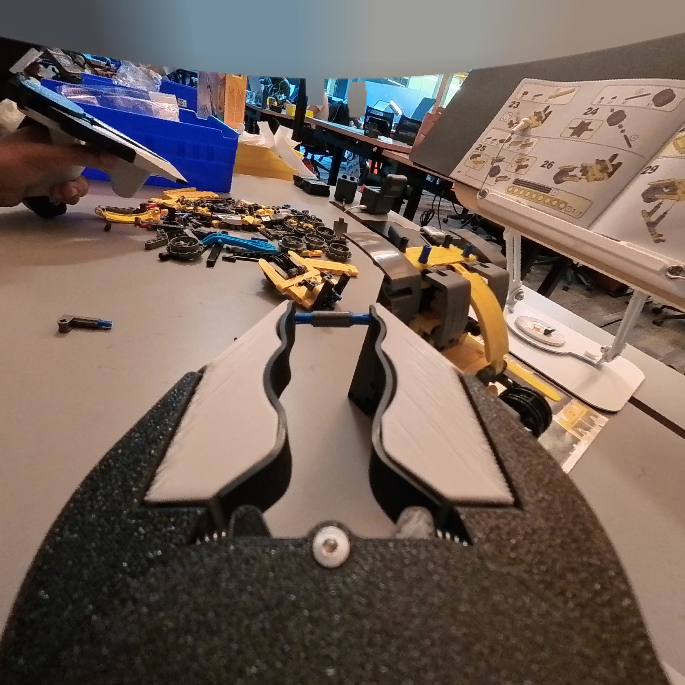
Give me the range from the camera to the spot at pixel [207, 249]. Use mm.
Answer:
Somewhere near 414 millimeters.
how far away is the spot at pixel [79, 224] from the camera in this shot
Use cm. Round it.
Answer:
The depth is 38 centimeters.
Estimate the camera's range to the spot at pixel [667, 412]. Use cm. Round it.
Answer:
Roughly 36 centimeters from the viewpoint.
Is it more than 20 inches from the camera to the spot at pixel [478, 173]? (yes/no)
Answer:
no
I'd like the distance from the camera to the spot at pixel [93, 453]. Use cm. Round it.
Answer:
Close to 18 centimeters.
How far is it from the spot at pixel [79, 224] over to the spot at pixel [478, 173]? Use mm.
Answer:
approx 477 millimeters
